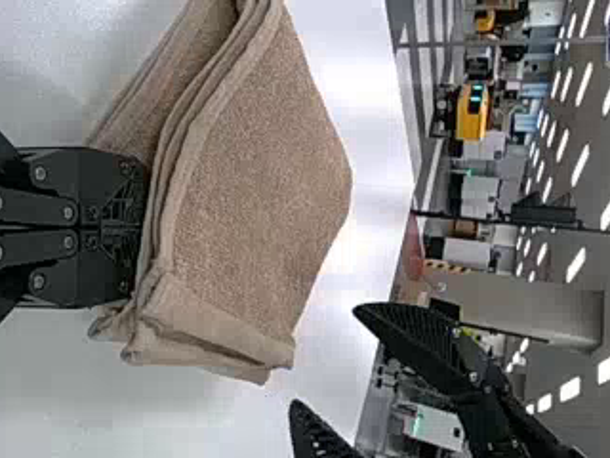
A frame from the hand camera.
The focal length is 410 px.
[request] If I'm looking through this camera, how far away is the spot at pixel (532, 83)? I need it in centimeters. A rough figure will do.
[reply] about 691 cm
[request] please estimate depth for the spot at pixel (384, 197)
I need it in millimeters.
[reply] about 683 mm
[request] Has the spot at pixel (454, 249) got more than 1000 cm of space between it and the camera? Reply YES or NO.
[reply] NO
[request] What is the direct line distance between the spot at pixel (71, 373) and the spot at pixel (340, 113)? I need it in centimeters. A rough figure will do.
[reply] about 35 cm
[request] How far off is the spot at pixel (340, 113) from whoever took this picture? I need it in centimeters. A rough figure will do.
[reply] about 45 cm
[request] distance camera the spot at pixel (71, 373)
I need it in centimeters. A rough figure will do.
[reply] about 19 cm
